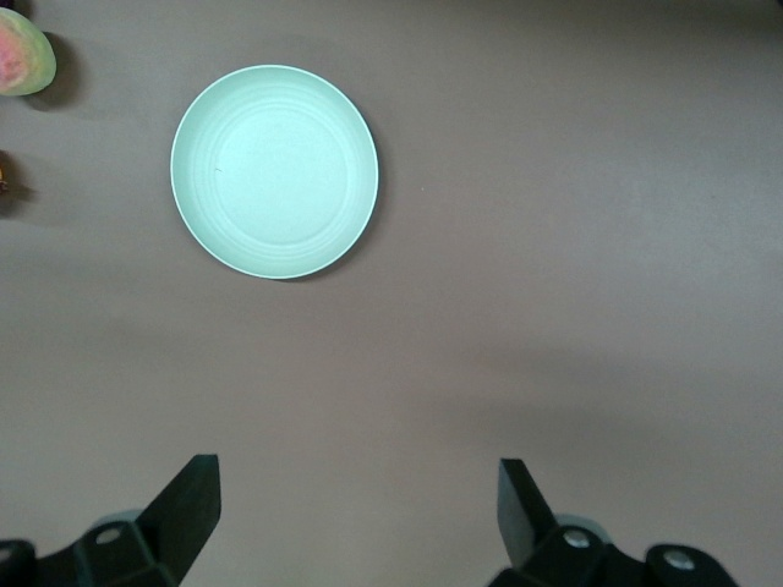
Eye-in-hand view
Operator: What is the depth gap between the gripper fingertips and the green plate at (274, 171), along the approach direction only in meters? Round it.
Robot: 0.39 metres
Operator: Gripper needs to face the green plate at (274, 171). What's the shift across and up/down in meters? Round it.
Robot: left 0.12 metres; up 0.16 metres
